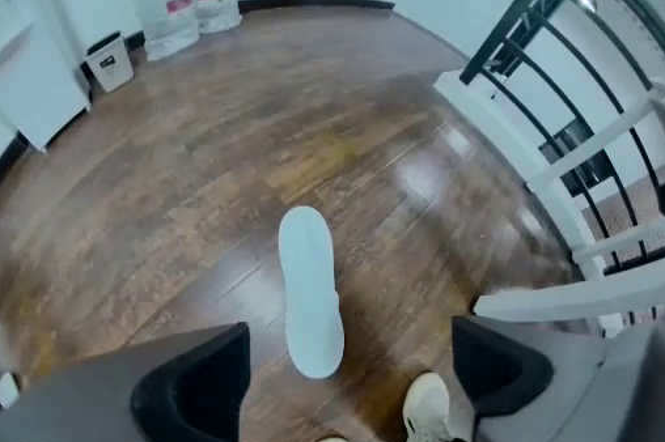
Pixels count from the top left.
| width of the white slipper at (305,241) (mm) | 104 |
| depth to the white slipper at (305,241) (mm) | 421 |
